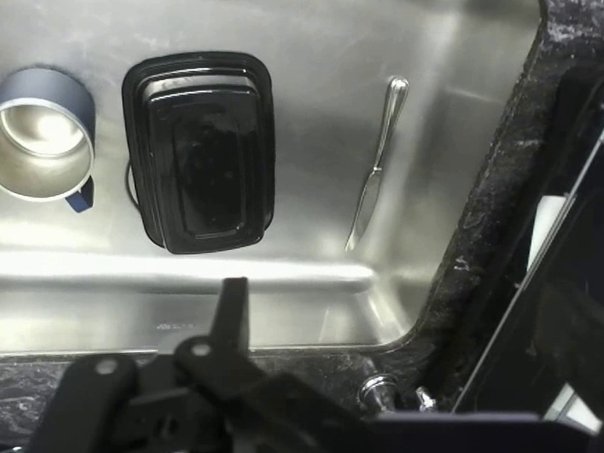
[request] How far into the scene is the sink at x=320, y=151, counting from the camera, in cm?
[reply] 60.6 centimeters
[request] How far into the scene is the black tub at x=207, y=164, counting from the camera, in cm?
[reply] 52.7 centimeters
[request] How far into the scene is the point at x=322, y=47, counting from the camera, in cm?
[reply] 53.8 centimeters
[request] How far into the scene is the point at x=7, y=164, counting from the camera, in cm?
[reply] 47.7 centimeters
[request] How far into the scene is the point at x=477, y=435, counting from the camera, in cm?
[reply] 9.2 centimeters
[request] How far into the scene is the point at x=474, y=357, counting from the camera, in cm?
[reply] 59.0 centimeters
